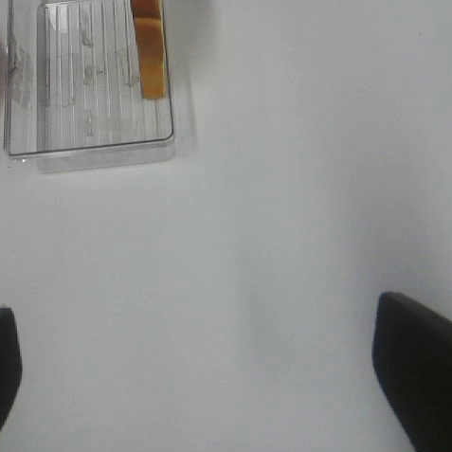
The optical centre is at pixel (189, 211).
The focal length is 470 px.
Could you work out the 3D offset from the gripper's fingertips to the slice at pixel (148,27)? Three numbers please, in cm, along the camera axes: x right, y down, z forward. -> (-2.9, -16.0, 21.4)
